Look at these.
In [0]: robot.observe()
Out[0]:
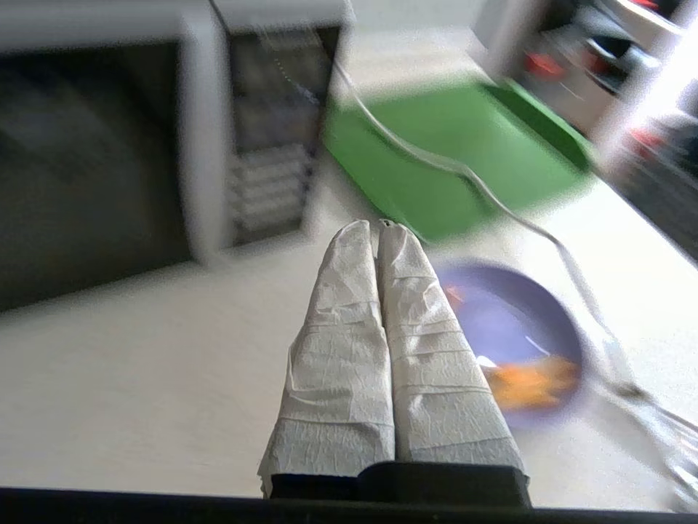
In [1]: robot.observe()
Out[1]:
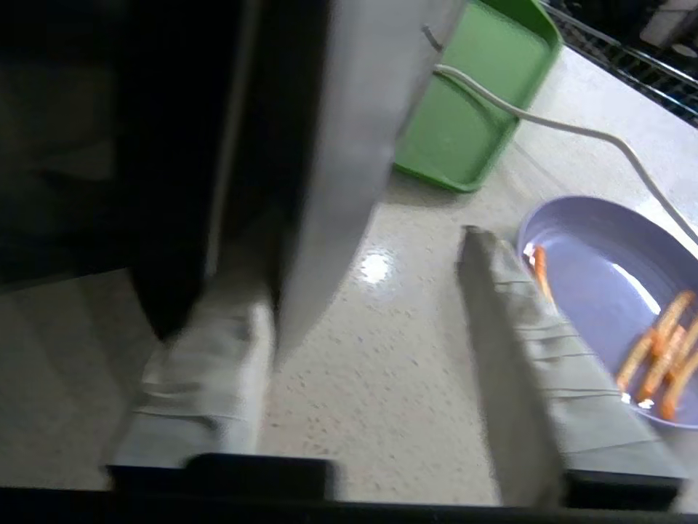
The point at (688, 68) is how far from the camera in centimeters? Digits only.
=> 85.2
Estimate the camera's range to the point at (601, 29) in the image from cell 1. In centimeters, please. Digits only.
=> 86.1
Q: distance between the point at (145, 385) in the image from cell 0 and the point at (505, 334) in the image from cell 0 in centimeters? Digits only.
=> 37.3
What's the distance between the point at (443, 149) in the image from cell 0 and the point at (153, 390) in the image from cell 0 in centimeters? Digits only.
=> 48.9
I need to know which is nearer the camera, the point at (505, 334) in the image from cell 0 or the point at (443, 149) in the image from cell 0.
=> point at (505, 334) in the image from cell 0
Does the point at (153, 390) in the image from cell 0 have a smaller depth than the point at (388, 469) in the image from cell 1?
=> no
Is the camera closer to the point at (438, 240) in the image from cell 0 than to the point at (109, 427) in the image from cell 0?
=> no
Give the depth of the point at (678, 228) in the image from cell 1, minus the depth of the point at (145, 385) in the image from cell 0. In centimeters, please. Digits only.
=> 5.9
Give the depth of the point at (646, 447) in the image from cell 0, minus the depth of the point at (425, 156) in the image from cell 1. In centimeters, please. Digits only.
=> 9.9
